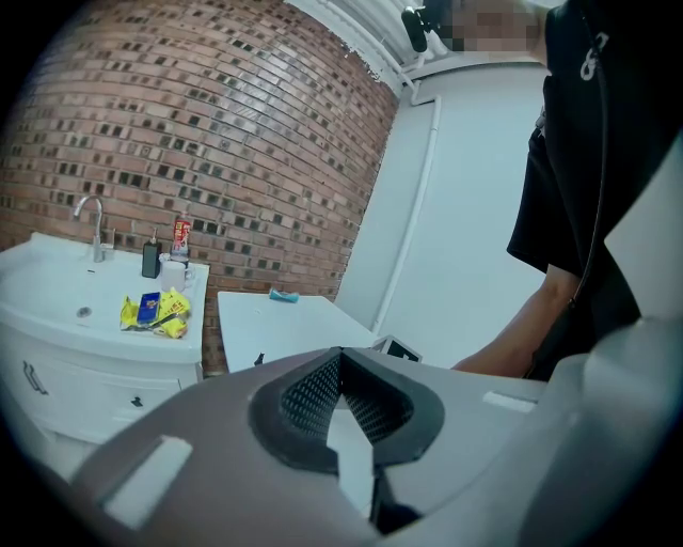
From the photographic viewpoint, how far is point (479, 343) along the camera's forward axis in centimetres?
53.4

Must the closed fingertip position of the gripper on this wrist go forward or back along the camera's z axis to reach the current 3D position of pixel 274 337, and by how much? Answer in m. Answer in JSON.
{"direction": "forward", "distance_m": 0.363}

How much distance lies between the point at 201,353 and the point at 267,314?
0.315m

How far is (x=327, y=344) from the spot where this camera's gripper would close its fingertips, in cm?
48.1

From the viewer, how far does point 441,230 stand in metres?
0.731

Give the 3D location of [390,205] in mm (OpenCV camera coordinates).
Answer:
(309, -410, 976)

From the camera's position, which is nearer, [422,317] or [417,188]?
[422,317]

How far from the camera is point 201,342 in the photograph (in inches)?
10.92

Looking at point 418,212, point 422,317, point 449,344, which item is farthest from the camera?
point 418,212

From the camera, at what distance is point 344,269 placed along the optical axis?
1.170 metres

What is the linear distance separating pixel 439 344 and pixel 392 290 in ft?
1.215

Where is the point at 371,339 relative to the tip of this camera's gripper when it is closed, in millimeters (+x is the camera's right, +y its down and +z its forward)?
(125, 256, 566)

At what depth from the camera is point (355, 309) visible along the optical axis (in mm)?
1060

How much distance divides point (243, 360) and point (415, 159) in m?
1.291

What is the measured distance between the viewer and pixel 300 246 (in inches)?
35.23

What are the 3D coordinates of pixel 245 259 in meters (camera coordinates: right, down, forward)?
(-0.470, -0.051, 0.724)

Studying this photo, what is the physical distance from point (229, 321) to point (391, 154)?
1.359m

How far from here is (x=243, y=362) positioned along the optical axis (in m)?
0.329

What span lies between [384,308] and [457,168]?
88.0 centimetres

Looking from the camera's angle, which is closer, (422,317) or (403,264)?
(422,317)

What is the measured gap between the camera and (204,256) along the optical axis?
59.5cm

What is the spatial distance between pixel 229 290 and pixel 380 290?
82.6cm

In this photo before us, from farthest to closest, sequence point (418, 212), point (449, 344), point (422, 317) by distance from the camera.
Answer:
point (418, 212) → point (422, 317) → point (449, 344)

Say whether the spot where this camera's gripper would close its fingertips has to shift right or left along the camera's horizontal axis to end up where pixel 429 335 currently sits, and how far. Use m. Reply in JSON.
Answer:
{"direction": "right", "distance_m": 0.420}

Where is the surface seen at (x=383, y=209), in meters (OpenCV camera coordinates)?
(0.274, -0.391, 1.009)

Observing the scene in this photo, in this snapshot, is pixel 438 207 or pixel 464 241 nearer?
pixel 464 241

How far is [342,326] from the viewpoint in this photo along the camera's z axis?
2.328ft
